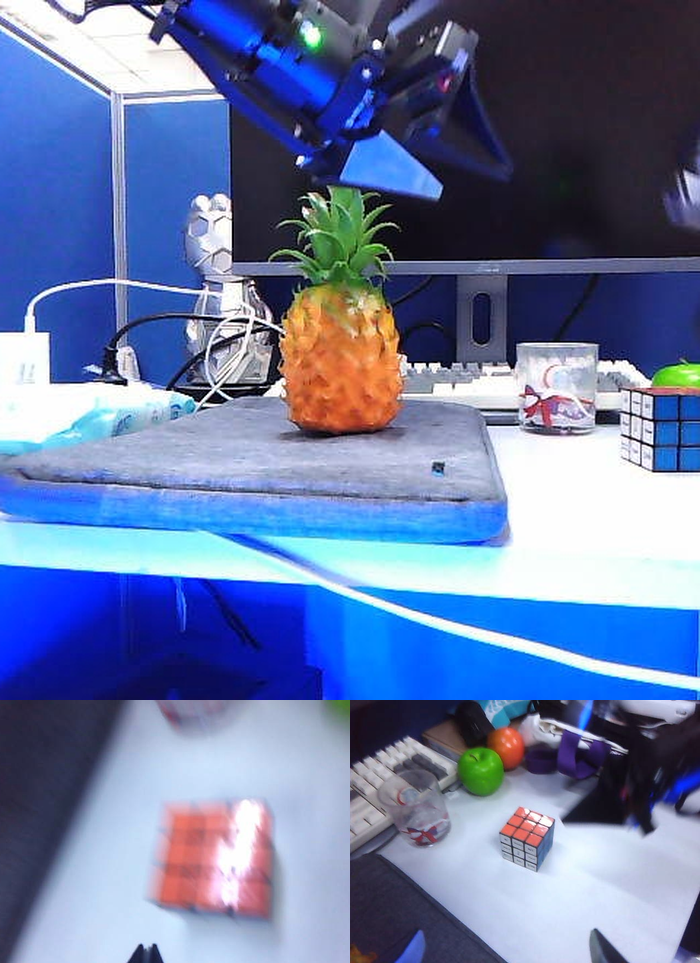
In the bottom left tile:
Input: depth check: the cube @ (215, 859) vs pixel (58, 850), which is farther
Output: pixel (58, 850)
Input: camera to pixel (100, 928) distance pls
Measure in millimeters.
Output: 219
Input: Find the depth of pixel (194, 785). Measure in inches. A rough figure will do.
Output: 10
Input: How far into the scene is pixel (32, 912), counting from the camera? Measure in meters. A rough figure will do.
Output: 0.24
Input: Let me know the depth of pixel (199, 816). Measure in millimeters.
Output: 165
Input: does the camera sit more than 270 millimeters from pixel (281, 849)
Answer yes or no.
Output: no
